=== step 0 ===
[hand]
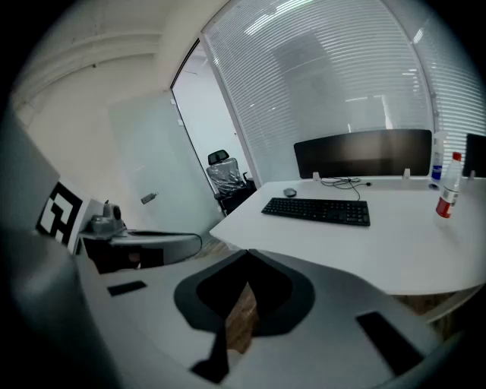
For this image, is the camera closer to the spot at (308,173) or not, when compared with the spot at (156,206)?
Yep.
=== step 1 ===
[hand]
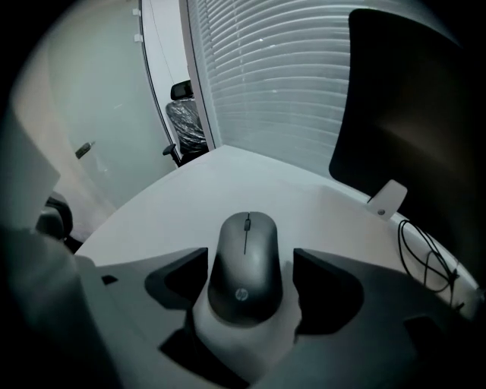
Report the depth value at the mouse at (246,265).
I'd say 3.0 inches.
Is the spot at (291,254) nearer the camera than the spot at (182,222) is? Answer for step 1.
Yep.
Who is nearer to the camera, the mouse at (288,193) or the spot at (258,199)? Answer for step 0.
That would be the mouse at (288,193).
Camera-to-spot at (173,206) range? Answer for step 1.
Approximately 6.9 inches.
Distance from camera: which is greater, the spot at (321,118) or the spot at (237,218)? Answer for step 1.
The spot at (321,118) is the farther one.
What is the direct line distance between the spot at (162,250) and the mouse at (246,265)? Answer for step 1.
roughly 4.6 inches
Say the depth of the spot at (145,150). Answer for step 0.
I'd say 41.2 inches.
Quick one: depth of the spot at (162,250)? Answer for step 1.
The camera is 4.7 inches from the spot at (162,250).
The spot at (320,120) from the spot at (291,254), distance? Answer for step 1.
It comes to 7.7 inches.
